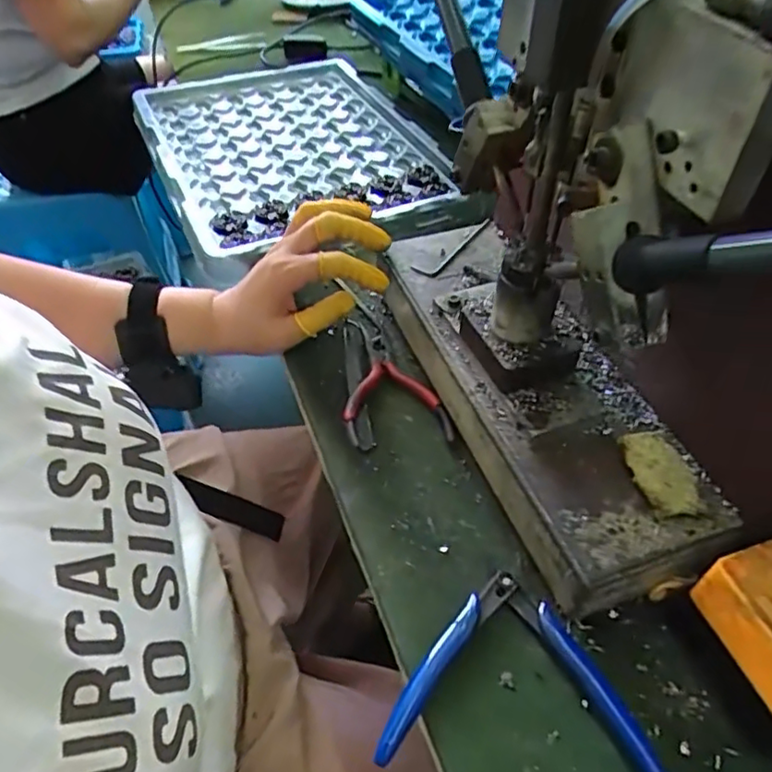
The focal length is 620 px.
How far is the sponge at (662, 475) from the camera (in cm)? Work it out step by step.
Opposite edges: (633, 433), (691, 516)
True size parallel to the image plane: about 5.3 cm
Size in the image = sqrt((691 - 633)^2 + (516 - 433)^2) = 101 px
Depth = focal length * true size / size in the image = 620 * 5.3 / 101 = 32.5 cm
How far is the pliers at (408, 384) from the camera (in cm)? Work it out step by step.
Opposite edges: (350, 319), (351, 425)
True size parallel to the image plane: about 7.5 cm
Size in the image = sqrt((351 - 350)^2 + (425 - 319)^2) = 106 px
Depth = focal length * true size / size in the image = 620 * 7.5 / 106 = 43.9 cm
